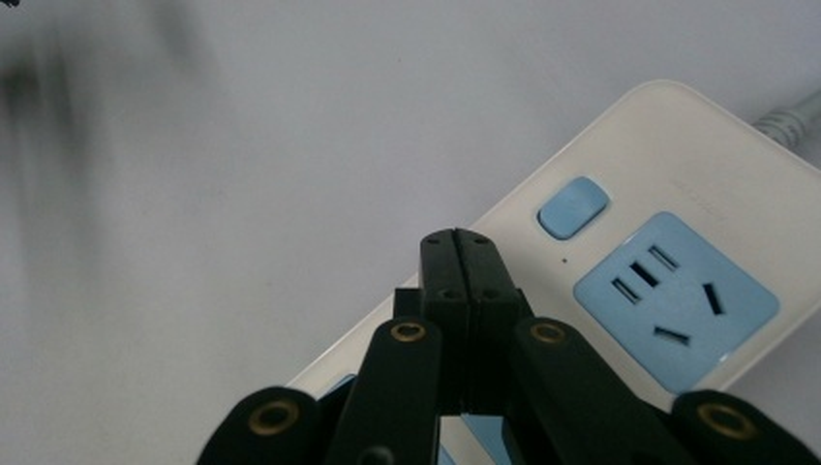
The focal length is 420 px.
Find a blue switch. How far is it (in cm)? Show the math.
Position in the image: (579, 200)
Opposite edges: (546, 231), (597, 186)
Apparent span = √((597 − 546)² + (231 − 186)²) = 68 px
Actual span ≈ 1.8 cm
Distance = focal length × actual span / apparent span = 420 × 1.8 / 68 = 11.1 cm
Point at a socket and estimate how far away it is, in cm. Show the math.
Position in the image: (668, 295)
Opposite edges: (625, 349), (721, 253)
Apparent span = √((721 − 625)² + (349 − 253)²) = 136 px
Actual span ≈ 3.4 cm
Distance = focal length × actual span / apparent span = 420 × 3.4 / 136 = 10.5 cm
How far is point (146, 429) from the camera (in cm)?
16.1
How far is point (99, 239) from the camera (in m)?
0.197
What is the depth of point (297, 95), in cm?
19.2
